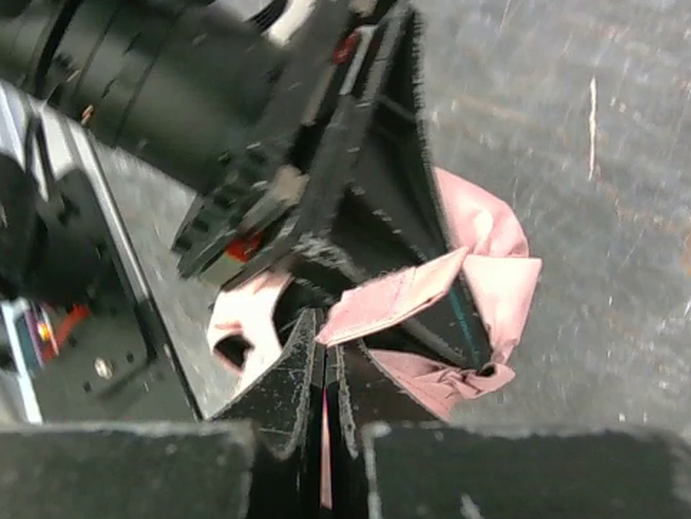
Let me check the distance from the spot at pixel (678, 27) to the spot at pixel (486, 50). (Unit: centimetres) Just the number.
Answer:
11.6
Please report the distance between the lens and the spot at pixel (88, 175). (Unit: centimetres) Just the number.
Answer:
47.1
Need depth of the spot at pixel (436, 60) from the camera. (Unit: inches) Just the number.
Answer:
15.7
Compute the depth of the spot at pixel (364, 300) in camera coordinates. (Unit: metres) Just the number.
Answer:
0.135
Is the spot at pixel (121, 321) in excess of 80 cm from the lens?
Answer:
no
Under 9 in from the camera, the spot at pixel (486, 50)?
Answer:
no
